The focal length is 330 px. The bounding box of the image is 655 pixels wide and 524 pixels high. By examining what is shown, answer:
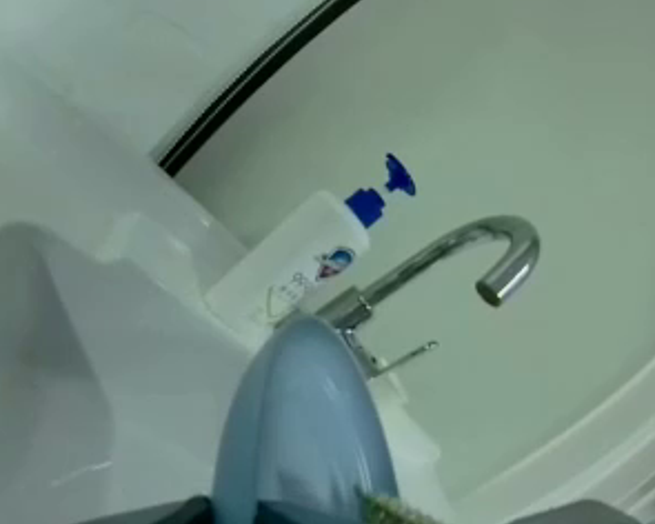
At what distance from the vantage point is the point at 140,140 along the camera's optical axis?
0.941ft

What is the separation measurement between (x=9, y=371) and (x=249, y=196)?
38.2 centimetres

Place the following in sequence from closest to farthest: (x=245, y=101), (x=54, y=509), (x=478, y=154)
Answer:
(x=54, y=509) < (x=245, y=101) < (x=478, y=154)

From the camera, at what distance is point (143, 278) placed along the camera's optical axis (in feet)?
0.754

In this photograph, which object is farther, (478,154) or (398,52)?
(478,154)

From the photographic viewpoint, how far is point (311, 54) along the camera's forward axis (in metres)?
0.442

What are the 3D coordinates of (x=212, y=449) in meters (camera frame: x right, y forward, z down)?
(-0.114, 0.299, 0.197)

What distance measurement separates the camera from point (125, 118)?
275 millimetres

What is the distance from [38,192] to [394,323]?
1.973 ft

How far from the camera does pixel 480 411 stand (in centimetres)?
90.0

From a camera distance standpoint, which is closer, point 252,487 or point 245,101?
point 252,487

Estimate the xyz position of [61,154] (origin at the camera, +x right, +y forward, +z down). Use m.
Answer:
(-0.222, 0.236, -0.109)

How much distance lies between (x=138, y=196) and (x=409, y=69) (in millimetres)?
416

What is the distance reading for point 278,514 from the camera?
0.076 m

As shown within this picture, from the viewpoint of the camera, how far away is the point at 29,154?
0.216m

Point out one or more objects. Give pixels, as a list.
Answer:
- plate [291, 438]

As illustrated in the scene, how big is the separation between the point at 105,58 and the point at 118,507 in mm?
399

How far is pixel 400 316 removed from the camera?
65.7cm
